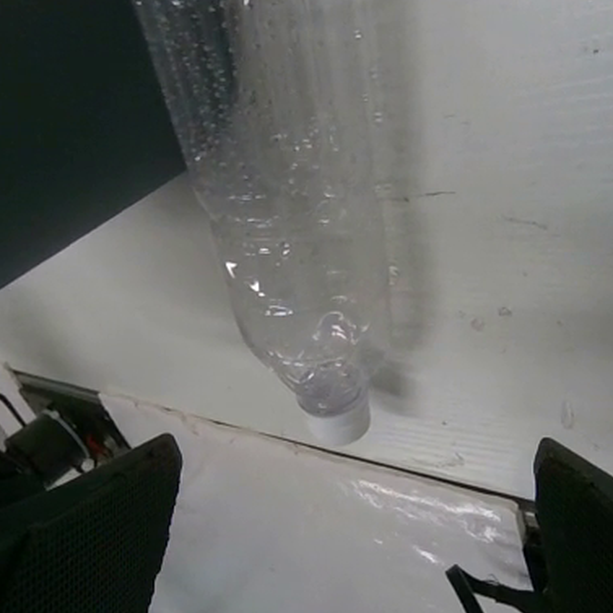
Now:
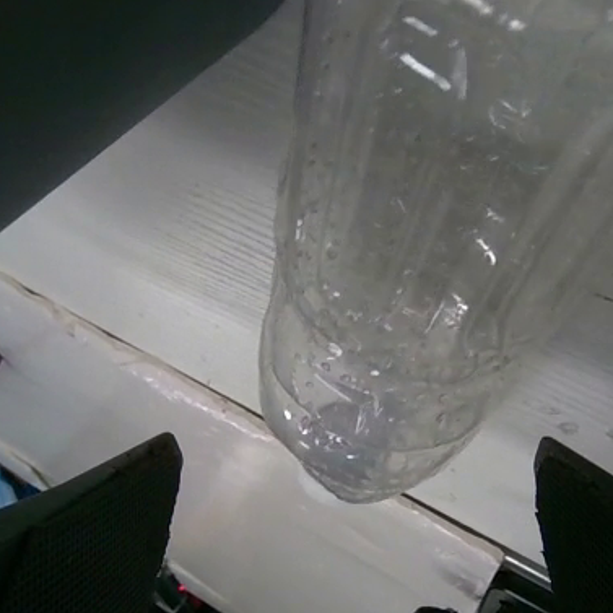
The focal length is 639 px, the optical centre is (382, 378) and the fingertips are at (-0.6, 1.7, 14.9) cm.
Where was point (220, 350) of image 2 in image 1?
[276, 393]
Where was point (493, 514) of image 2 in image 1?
[491, 459]
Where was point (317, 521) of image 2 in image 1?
[396, 553]
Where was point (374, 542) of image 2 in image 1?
[436, 552]
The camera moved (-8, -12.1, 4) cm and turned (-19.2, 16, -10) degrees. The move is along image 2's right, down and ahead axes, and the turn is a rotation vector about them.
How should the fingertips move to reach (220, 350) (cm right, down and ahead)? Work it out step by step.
Same point in image 1: (276, 393)
Lens distortion: small
Without the rotation = (276, 393) rotated by (19.2, -16, 10) degrees = (84, 123)
Parallax in y = 123 - 350 = -227 px
Pixels from centre = 123 - 378 = -255 px
Depth = (focal length * move down - pixels from centre * move ahead) / parallax = (639 * (-12.1) - (-255) * 4) / (-227) = (-7731.9 - (-1020)) / (-227) = -6711.9 / (-227) = 29.6 cm
Right of the camera = (x - centre x) * depth / focal length = (220 - 382) * 29.6 / 639 = -7.5 cm
Down from the camera = (y - centre y) * depth / focal length = (350 - 378) * 29.6 / 639 = -1.3 cm
From the fingertips = (right, down, depth) - fingertips = (-7.5, -1.3, 29.6) - (-0.6, 1.7, 14.9) = (-6.9, -3.0, 14.7) cm
Between the fingers? no
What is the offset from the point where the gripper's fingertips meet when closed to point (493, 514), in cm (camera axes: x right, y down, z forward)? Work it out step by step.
Same point in image 1: (491, 459)
Lens distortion: small
Without the rotation = (491, 459) rotated by (19.2, -16, 10) degrees = (314, 244)
Parallax in y = 244 - 514 = -270 px
Pixels from centre = 244 - 378 = -134 px
Depth = (focal length * move down - pixels from centre * move ahead) / parallax = (639 * (-12.1) - (-134) * 4) / (-270) = (-7731.9 - (-536)) / (-270) = -7195.9 / (-270) = 26.7 cm
Right of the camera = (x - centre x) * depth / focal length = (493 - 382) * 26.7 / 639 = 4.6 cm
Down from the camera = (y - centre y) * depth / focal length = (514 - 378) * 26.7 / 639 = 5.7 cm
From the fingertips = (right, down, depth) - fingertips = (4.6, 5.7, 26.7) - (-0.6, 1.7, 14.9) = (5.2, 4.0, 11.8) cm
Between the fingers? no
